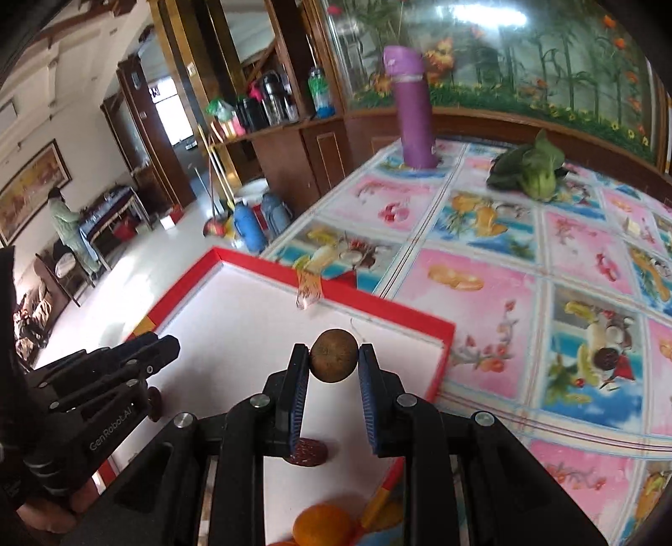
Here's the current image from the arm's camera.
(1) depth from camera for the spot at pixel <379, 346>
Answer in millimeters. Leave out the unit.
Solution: 187
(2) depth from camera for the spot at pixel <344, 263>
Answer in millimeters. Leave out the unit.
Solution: 271
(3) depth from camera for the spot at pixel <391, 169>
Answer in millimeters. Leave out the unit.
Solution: 419
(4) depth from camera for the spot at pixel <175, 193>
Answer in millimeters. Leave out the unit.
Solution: 2932
